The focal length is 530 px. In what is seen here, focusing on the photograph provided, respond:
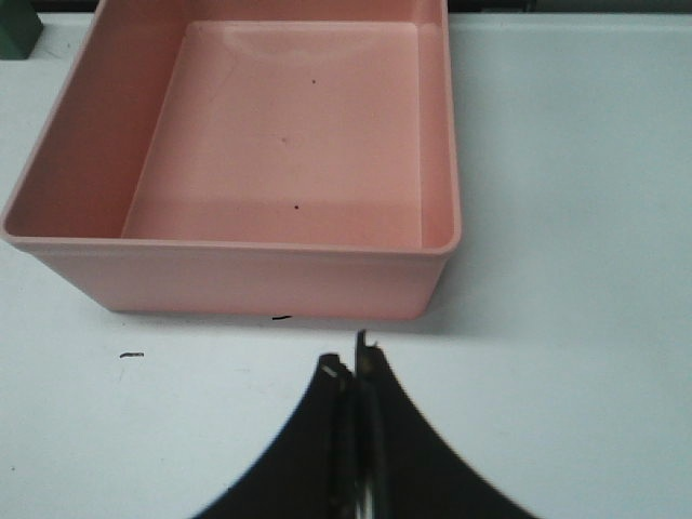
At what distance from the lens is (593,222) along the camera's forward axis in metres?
0.382

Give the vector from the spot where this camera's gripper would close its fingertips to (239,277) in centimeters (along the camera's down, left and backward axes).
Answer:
(-1.5, 6.0, -17.8)

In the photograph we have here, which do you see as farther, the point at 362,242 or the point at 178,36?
the point at 178,36

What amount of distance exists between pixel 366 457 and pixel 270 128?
378mm

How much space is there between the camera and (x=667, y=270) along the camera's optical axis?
360 mm

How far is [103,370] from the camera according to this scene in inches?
13.33

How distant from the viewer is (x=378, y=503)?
64mm

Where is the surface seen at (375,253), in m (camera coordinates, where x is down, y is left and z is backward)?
(0.003, -0.016, -0.260)

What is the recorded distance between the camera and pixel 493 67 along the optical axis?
0.465m

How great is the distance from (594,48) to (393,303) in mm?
321

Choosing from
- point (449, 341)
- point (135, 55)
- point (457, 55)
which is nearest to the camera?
point (449, 341)

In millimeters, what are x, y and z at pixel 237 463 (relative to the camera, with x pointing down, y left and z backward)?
(124, 60, -308)

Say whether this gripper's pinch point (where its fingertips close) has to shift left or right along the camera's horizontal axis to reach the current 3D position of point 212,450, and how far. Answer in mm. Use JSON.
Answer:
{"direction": "left", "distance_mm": 79}

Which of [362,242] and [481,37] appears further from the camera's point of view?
[481,37]

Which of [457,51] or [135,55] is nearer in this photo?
[135,55]

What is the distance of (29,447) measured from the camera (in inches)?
12.46

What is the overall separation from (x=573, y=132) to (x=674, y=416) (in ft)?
0.726

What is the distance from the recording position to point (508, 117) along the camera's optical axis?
436mm

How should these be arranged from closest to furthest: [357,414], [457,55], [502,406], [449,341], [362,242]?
[357,414] < [502,406] < [449,341] < [362,242] < [457,55]

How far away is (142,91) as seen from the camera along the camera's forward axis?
0.412m

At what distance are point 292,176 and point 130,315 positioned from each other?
0.152m

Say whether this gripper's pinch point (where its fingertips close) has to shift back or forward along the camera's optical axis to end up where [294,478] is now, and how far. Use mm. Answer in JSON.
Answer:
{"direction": "back", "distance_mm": 47}

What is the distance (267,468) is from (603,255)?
35.2 cm

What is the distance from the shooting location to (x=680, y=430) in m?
0.308

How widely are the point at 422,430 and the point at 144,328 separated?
1.008 ft

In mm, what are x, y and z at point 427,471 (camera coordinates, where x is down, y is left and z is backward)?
(30, -11, -70)

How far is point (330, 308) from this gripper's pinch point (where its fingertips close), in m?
0.216
